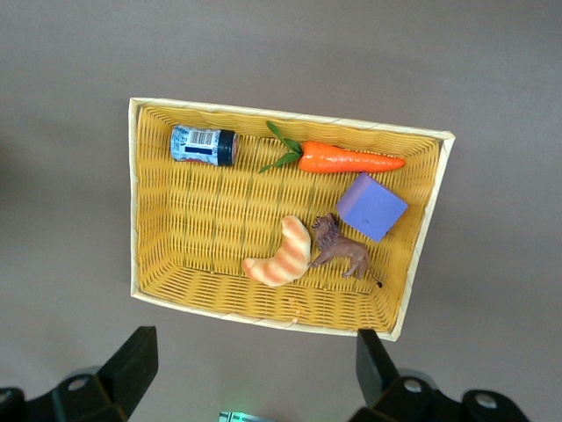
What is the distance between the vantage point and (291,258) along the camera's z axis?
0.483m

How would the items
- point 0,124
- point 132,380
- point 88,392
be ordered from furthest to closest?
point 0,124, point 132,380, point 88,392

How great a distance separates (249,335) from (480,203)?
1.345ft

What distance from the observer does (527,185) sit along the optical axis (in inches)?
18.48

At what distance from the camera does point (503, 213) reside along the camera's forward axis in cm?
48.2

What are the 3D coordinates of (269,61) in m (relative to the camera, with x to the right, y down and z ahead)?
(-0.019, -0.198, 0.446)

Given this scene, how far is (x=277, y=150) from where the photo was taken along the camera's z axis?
472 mm

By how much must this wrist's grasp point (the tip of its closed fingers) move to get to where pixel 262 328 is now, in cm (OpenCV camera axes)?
(-2.4, 13.2, 39.7)

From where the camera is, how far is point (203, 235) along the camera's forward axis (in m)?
0.516

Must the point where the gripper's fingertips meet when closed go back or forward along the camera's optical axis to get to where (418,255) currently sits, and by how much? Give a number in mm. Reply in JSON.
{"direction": "forward", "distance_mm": 269}

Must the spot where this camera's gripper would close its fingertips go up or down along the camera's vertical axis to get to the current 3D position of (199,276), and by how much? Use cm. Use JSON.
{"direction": "down", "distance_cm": 3.9}

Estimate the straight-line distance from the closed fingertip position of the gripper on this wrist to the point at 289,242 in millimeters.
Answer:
321

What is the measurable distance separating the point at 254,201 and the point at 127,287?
10.28 inches

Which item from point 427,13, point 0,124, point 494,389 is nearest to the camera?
point 427,13

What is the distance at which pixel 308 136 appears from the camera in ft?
1.434

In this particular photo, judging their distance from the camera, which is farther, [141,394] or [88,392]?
[141,394]

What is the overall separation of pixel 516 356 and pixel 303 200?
1.417 feet

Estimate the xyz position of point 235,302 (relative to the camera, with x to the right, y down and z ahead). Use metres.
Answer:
(-0.069, 0.132, 0.494)

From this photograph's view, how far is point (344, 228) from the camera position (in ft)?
1.622

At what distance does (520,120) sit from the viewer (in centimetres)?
44.7

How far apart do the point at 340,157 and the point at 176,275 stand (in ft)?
0.986

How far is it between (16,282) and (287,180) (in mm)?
488

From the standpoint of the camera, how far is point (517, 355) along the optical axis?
0.543 meters

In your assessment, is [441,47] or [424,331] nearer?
[441,47]

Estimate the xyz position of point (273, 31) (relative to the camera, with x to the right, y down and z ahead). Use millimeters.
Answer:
(-12, -233, 435)

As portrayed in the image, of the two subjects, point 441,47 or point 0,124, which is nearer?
point 441,47

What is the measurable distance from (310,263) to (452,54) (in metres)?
0.333
